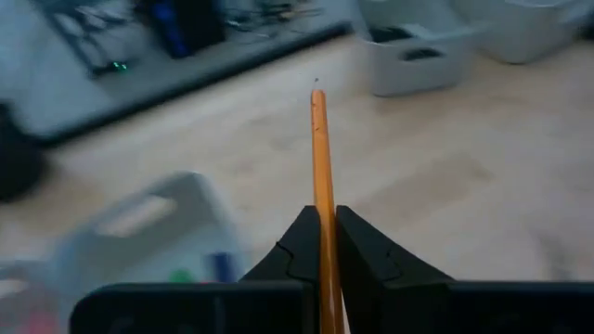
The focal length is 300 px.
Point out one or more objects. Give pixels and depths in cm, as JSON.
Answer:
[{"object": "orange pencil", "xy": [319, 176], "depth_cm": 10.9}]

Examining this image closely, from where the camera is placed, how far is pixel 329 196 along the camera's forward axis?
0.340 ft

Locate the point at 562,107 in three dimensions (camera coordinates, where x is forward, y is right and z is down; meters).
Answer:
(0.353, 0.313, -0.074)

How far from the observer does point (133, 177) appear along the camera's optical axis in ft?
1.222

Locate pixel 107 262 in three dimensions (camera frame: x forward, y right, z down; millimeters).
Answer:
(262, -169, 81)

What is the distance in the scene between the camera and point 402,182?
0.318 metres

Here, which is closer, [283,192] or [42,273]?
[42,273]

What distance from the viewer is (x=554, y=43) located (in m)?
0.393

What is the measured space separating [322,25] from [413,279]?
21.46 inches

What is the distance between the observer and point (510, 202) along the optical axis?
287mm

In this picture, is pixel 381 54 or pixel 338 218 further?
pixel 381 54

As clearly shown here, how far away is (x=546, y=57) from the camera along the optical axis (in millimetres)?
413

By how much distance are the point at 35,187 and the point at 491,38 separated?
0.637m

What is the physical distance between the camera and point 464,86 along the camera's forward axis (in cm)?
39.9

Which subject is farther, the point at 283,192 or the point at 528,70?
the point at 528,70

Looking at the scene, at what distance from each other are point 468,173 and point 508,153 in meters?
0.054

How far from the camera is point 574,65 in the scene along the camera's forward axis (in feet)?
1.298
